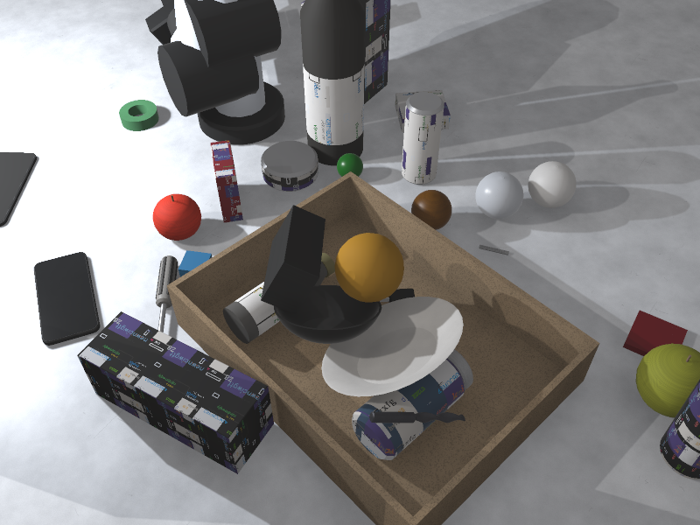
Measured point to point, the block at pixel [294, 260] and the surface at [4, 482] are 388 mm apart.
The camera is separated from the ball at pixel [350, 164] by 1061 mm.
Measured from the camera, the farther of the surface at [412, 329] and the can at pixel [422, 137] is the can at pixel [422, 137].
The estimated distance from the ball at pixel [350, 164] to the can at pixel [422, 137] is 116 mm.
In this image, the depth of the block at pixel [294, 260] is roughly 795 mm.
